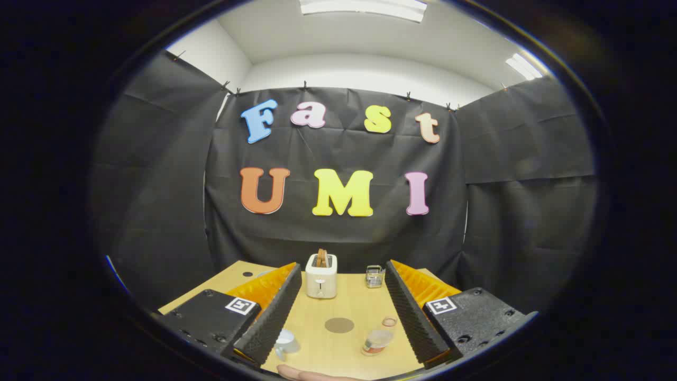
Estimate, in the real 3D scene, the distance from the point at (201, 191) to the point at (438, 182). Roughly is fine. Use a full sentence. The point at (201, 191) and the point at (438, 182) sit about 161 centimeters from each other.
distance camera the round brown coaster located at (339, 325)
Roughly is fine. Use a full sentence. From the lens, the round brown coaster located at (339, 325) is about 43 centimeters away.
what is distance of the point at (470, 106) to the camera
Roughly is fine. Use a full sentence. Measured from the camera, the point at (470, 106) is 87 centimeters away.
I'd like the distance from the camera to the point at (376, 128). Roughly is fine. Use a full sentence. In this image, the depth of the point at (376, 128) is roughly 103 centimeters.
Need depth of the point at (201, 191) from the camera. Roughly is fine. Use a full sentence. From the viewpoint of this photo, the point at (201, 191) is 89 centimeters away.
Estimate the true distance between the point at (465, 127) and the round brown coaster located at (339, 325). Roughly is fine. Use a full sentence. The actual distance between the point at (465, 127) and the round brown coaster located at (339, 325) is close to 156 centimeters.
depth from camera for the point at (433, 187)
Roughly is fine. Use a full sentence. In camera coordinates, the point at (433, 187) has a depth of 102 centimeters.
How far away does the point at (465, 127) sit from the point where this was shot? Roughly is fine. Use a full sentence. The distance from the camera to the point at (465, 127) is 97 centimeters.
